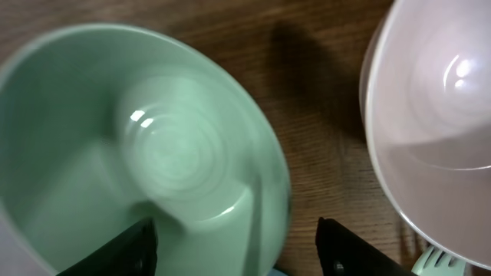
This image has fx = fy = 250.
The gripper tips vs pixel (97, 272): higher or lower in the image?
Higher

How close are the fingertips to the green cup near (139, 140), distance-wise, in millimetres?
76 mm

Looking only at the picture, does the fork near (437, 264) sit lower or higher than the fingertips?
Lower

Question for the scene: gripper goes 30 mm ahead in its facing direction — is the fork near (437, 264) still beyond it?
Nope

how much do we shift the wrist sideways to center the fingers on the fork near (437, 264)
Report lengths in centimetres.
Right 10.3 cm

